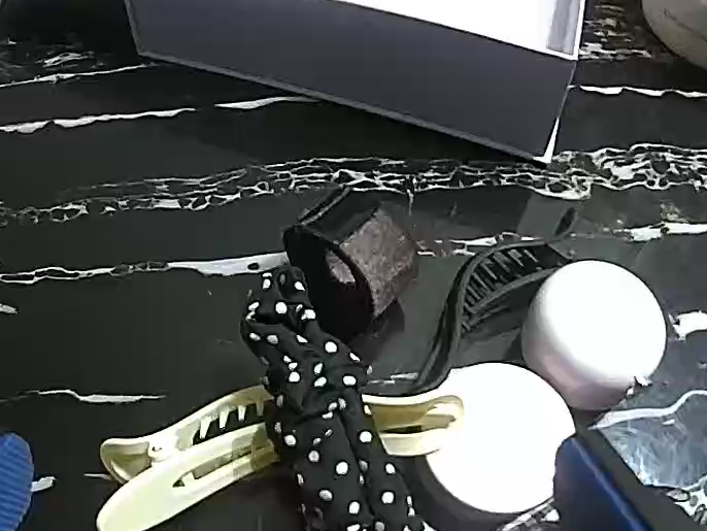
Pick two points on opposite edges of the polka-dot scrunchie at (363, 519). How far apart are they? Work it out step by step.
Physical size ≈ 2.7 cm
Edge pixels: (278, 453), (370, 418)
Size in pixels = √((370 - 278)² + (453 - 418)²) = 98 px
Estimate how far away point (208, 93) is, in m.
0.313
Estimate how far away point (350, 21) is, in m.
0.266
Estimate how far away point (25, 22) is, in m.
0.369
